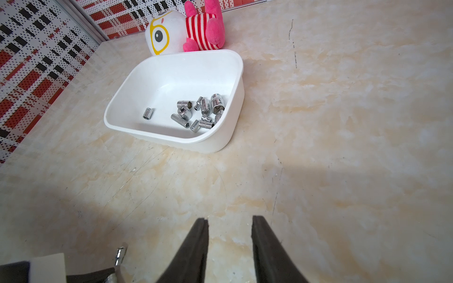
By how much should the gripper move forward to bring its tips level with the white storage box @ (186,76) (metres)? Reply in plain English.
0.292 metres along the approach axis.

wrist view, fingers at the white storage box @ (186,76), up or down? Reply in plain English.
Up, in the camera frame.

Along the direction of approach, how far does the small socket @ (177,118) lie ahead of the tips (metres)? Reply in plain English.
Estimated 0.230 metres.

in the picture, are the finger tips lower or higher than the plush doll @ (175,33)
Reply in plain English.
In the picture, the finger tips appear lower than the plush doll @ (175,33).

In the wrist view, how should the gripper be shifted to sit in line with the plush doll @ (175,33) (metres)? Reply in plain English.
Shift 0.118 metres to the left and 0.126 metres up.

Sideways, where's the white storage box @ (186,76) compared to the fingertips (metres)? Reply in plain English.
0.089 metres to the left, approximately.

